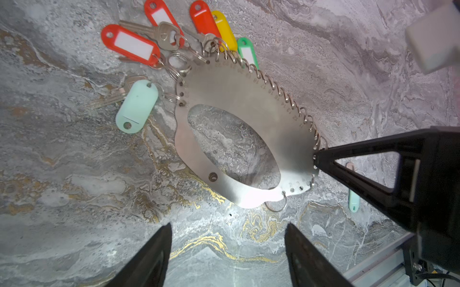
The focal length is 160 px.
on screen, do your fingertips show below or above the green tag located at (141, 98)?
below
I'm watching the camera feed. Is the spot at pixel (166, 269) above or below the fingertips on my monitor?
below
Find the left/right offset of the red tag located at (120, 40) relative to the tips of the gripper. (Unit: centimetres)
left 9.6 centimeters
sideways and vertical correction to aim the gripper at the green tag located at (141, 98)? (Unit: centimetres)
left 7.8 centimeters and up 5.4 centimeters
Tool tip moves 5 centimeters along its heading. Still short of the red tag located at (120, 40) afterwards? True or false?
true
